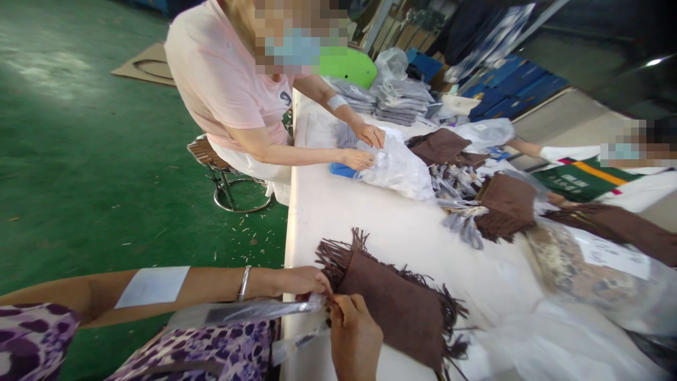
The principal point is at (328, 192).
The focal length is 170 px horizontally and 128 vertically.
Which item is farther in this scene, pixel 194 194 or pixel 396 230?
pixel 194 194

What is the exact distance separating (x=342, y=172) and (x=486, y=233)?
681 millimetres

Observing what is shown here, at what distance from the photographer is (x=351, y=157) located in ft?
1.539

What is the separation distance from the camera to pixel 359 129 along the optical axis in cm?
51.8

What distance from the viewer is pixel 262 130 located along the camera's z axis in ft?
1.328

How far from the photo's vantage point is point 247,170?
678mm

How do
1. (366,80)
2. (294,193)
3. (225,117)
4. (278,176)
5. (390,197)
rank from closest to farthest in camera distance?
(225,117), (294,193), (390,197), (278,176), (366,80)

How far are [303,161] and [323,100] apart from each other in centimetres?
35.0

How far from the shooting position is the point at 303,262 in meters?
0.387

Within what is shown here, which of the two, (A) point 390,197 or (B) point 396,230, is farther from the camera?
(A) point 390,197

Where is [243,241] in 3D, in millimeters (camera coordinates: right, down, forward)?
(-547, 414, 1059)

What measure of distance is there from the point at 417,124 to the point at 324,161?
1173mm

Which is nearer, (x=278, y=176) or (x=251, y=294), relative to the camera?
(x=251, y=294)

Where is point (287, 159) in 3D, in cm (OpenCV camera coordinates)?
(-11.1, -11.6, 44.0)

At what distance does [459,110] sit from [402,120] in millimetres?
603

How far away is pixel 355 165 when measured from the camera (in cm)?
48.2

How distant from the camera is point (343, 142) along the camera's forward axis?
0.722 m

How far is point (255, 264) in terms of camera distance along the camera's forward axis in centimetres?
99.6

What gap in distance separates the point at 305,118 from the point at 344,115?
0.310 metres

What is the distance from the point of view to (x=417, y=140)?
0.839m

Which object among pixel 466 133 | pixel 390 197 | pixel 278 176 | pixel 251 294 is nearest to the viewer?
pixel 251 294

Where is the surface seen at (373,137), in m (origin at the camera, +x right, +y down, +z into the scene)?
(0.137, -0.227, 0.509)

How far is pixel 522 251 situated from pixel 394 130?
36.86 inches
